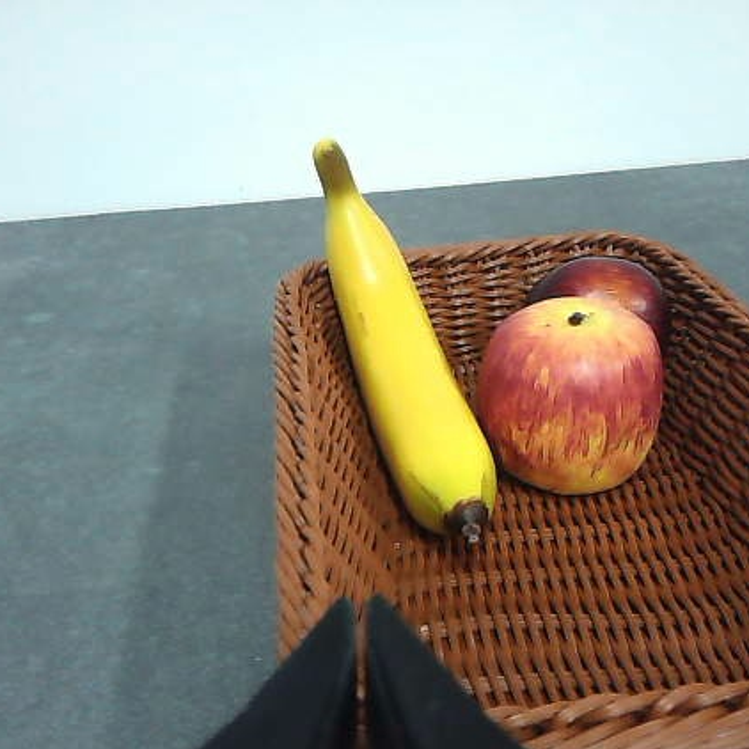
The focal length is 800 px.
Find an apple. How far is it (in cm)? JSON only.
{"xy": [570, 396], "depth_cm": 28.9}
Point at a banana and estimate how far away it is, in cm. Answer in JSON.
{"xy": [402, 355], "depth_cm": 32.6}
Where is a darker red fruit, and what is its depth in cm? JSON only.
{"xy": [600, 277], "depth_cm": 34.5}
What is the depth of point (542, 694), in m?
0.246
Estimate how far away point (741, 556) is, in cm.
28.7
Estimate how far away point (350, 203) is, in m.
0.363
